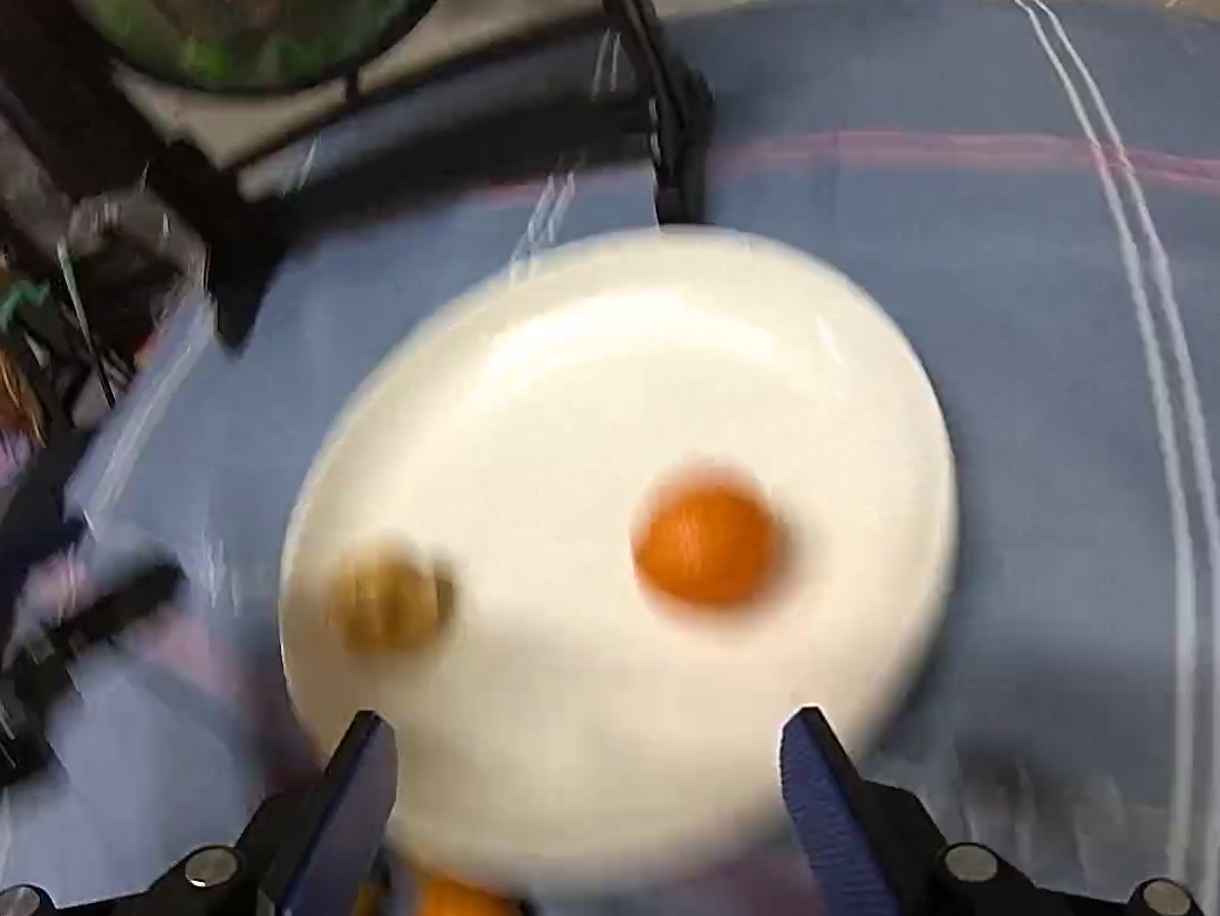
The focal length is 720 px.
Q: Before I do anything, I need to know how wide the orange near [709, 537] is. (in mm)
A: 40 mm
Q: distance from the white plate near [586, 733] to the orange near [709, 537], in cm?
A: 7.8 cm
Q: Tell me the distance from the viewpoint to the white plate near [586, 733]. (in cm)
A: 23.0 cm
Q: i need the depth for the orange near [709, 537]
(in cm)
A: 20.3 cm
